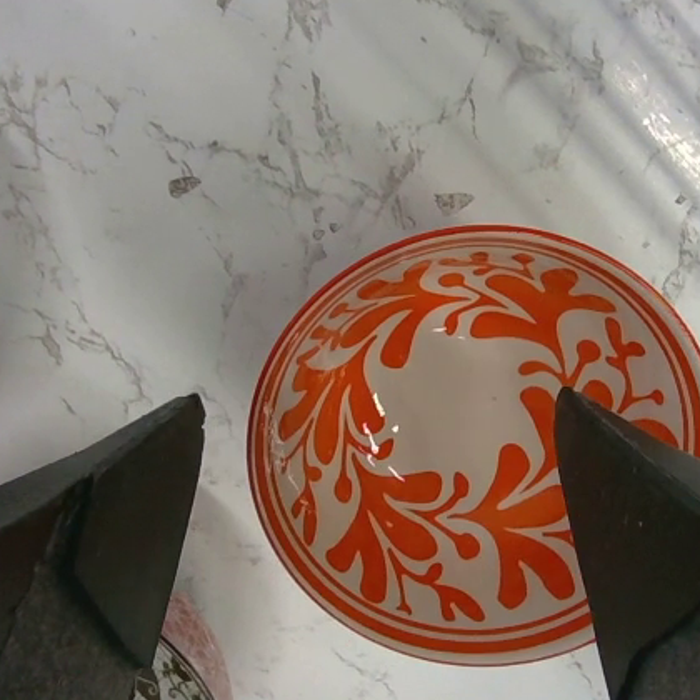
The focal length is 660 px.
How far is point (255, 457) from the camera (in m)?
0.165
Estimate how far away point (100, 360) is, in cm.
22.1
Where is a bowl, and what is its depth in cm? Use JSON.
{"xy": [405, 485], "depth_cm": 20.1}
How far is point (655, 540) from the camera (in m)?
0.093
